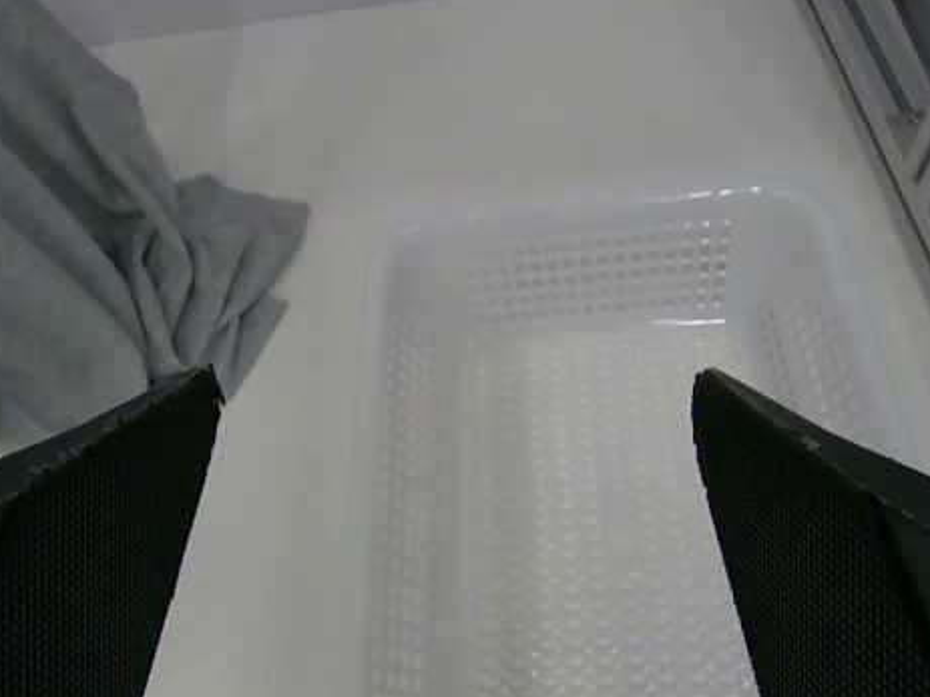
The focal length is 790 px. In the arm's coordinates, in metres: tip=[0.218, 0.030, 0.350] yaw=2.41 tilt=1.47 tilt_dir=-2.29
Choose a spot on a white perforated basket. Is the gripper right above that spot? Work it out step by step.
White perforated basket: at (541, 599)
Spot straight below the gripper: (558, 659)
Error right in the image ~ -0.007 m
Error up in the image ~ 0.032 m
Image right, in the arm's axes = (cos(yaw), sin(yaw)) = (cos(2.41), sin(2.41)) = (-0.744, 0.668)
Image up, in the arm's axes = (-sin(yaw), cos(yaw)) = (-0.668, -0.744)
Move = error right * image right + error up * image up = -0.007 * (-0.744, 0.668) + 0.032 * (-0.668, -0.744) = (-0.016, -0.028) m
Target = tip + move = (0.218, 0.030) + (-0.016, -0.028) = (0.202, 0.002) m
Distance to move = sqrt((-0.016)**2 + (-0.028)**2) = 0.032 m
Lined up (within 0.02 m)? 0.032 >= 0.02, so no
